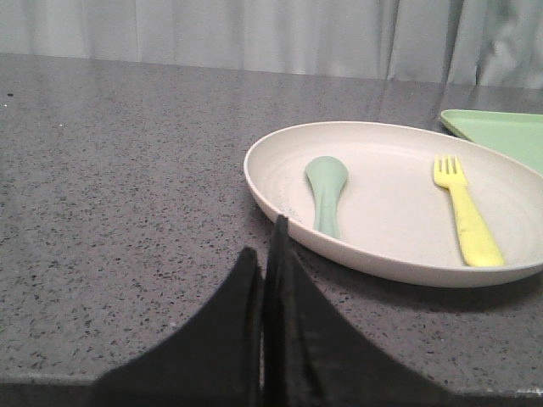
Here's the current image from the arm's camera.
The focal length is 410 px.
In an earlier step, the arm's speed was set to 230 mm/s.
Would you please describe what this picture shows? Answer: A cream plate holding a grey-green spoon and a yellow fork sits on a dark speckled countertop, with a light-green tray partly visible behind it and a dark gripper at the bottom edge.
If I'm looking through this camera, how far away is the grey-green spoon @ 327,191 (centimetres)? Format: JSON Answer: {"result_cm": 30.9}
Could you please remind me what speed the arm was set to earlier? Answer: The arm's speed was set to 230 mm/s.
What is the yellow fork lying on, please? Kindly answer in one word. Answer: Plate
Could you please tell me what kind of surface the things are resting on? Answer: A dark speckled countertop
